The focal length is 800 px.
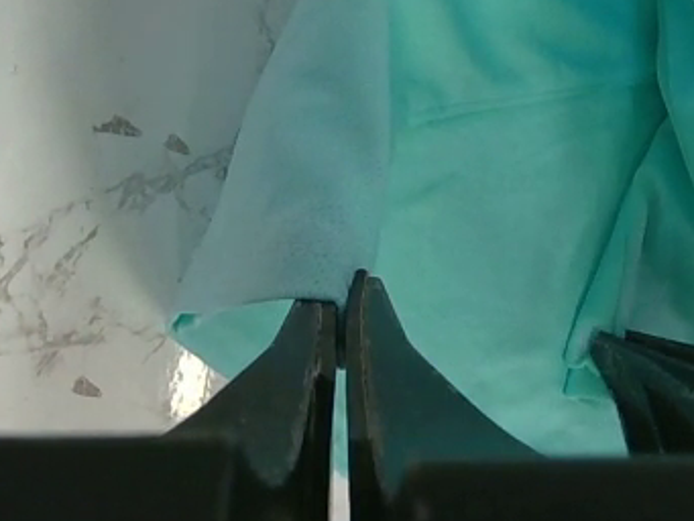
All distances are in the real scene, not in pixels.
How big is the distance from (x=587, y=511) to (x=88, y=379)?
266 millimetres

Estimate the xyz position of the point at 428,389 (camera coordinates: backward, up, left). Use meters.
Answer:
(-0.093, -0.015, -0.009)

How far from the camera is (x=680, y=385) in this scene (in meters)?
0.29

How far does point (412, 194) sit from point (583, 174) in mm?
80

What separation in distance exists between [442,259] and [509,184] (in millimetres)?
41

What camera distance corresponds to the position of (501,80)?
30.6cm

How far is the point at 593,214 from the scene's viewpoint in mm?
344

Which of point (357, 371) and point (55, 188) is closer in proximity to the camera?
point (357, 371)

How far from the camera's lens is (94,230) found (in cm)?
26.3

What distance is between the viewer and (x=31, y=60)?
238mm

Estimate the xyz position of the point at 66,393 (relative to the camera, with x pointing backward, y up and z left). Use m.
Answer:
(-0.277, -0.045, 0.096)

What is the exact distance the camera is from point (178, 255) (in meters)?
0.28

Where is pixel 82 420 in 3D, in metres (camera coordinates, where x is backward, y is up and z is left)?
(-0.282, -0.055, 0.092)

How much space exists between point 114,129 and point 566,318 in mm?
211

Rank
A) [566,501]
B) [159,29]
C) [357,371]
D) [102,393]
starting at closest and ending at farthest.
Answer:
[566,501]
[357,371]
[159,29]
[102,393]

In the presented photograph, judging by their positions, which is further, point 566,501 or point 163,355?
point 163,355

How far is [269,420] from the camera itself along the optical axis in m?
0.08

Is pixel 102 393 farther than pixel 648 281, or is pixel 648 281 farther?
pixel 648 281

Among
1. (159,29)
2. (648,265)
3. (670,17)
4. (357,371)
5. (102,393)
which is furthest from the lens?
(648,265)

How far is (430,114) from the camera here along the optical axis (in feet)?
0.98

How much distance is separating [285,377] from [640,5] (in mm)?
278

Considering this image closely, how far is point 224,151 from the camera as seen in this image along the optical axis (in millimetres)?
272

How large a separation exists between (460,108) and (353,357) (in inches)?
8.55
